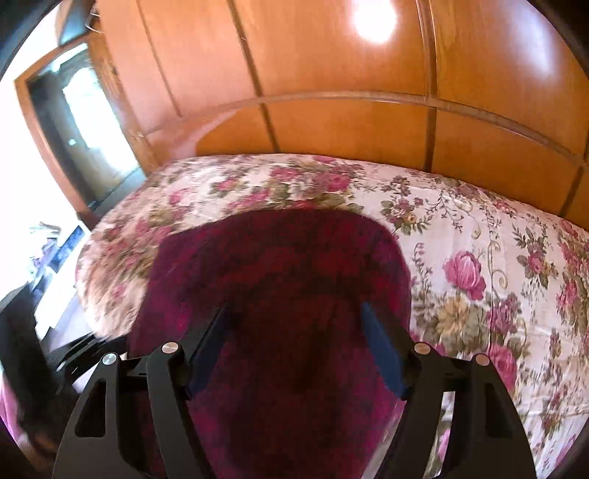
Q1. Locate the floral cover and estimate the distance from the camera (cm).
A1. (479,228), 22.9 cm

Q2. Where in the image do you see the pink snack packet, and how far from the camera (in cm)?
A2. not in this picture

